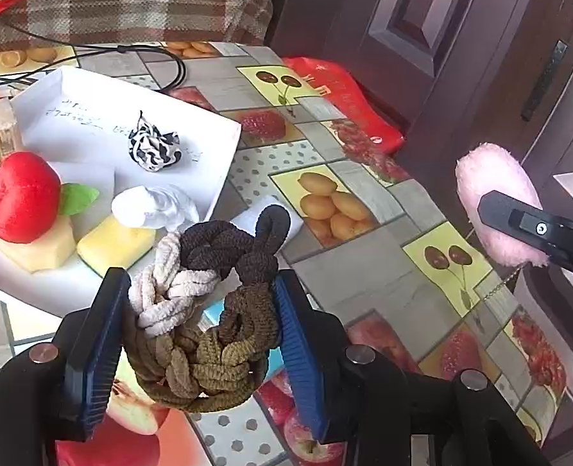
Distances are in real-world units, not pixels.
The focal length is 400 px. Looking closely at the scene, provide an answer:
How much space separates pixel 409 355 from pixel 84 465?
0.304 meters

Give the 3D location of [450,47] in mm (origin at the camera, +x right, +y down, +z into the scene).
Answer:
(366, -369, 721)

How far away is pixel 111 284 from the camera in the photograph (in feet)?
0.329

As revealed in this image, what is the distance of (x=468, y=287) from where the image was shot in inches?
18.61

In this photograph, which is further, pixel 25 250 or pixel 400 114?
pixel 400 114

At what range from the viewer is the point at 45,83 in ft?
1.268

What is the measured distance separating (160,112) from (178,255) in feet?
1.267

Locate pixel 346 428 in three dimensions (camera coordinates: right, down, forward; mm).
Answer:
(14, 40, 74)

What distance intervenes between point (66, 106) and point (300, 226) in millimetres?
323

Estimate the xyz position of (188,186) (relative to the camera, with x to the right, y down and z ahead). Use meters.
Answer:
(-0.104, -0.049, 0.408)

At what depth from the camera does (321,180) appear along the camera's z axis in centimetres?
51.2

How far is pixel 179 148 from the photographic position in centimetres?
44.6

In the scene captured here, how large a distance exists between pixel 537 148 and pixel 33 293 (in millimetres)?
711

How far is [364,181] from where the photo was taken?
54.1 centimetres

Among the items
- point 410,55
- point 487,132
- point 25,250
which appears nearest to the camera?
point 25,250

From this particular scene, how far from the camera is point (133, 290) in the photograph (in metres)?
0.102

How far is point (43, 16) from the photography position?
53.5 cm

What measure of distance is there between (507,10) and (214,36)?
0.610 m

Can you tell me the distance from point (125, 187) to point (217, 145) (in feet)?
0.445

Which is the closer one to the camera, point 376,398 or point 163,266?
point 376,398

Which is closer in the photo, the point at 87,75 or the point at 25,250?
the point at 25,250

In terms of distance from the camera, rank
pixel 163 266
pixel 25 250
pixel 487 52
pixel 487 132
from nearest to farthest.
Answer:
pixel 163 266
pixel 25 250
pixel 487 132
pixel 487 52

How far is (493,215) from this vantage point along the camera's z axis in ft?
0.615
